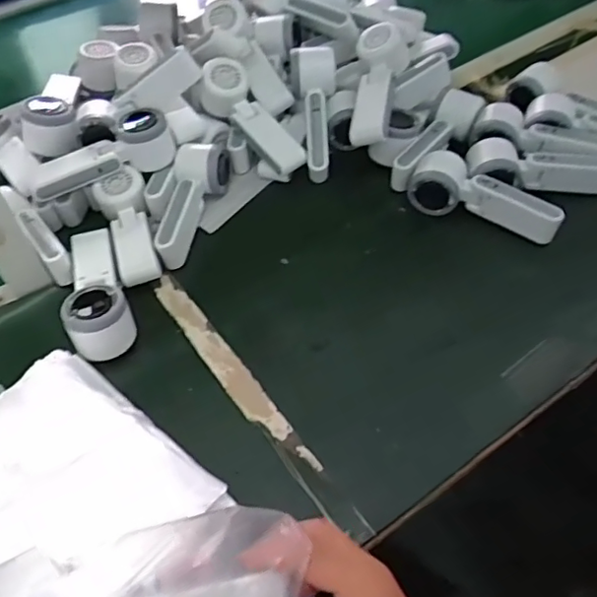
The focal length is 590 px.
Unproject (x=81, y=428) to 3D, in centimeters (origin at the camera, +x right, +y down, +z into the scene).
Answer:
(-17.8, 10.6, 48.4)

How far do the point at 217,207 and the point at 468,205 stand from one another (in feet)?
0.97

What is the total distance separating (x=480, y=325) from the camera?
0.85 metres

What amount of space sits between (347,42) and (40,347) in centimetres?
51.6

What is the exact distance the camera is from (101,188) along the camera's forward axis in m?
0.67

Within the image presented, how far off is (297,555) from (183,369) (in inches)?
10.58

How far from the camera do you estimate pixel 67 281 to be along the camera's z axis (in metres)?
0.62

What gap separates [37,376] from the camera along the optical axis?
519 millimetres

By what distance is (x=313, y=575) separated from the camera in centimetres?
33.9

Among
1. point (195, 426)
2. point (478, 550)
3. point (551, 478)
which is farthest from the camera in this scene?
point (478, 550)

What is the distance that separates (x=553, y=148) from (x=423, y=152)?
14.3 centimetres

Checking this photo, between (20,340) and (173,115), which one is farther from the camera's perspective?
(173,115)

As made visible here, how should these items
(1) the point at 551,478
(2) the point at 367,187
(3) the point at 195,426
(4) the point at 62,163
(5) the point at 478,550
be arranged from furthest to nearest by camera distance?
(5) the point at 478,550 > (1) the point at 551,478 > (2) the point at 367,187 > (4) the point at 62,163 > (3) the point at 195,426

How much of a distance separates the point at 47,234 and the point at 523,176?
532 millimetres

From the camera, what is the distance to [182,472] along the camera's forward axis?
1.515 ft

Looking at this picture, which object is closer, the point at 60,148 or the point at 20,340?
the point at 20,340

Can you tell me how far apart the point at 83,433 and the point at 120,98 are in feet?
1.32

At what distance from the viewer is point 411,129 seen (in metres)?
0.69

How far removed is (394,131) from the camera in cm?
68.8

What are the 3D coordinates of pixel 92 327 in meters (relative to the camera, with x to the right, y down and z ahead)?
(-0.189, 0.027, 0.542)

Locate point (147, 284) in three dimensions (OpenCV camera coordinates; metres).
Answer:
(-0.161, -0.015, 0.631)

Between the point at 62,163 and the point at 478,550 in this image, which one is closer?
the point at 62,163

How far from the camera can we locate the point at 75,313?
54.2 cm
